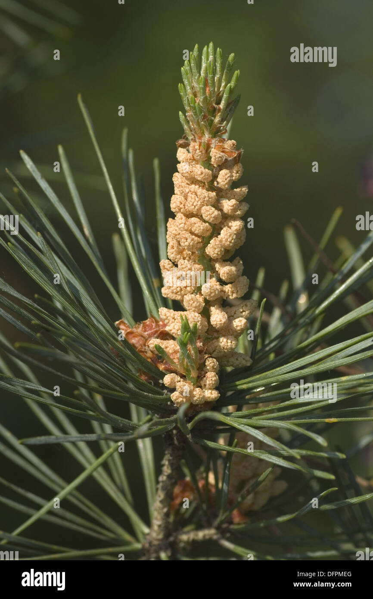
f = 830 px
Measured from the camera, the brown twig at (165, 497) is 18.3 centimetres away.
In this photo, of pixel (270, 502) and the male pine cone at (206, 232), the more distant one is pixel (270, 502).
Pixel (198, 500) lies at roughly 19.1 centimetres from the camera.
The brown twig at (165, 497) and the male pine cone at (206, 232) are 6.1 centimetres apart.
In this image, the depth of pixel (223, 192) is roughly 16.8 centimetres.
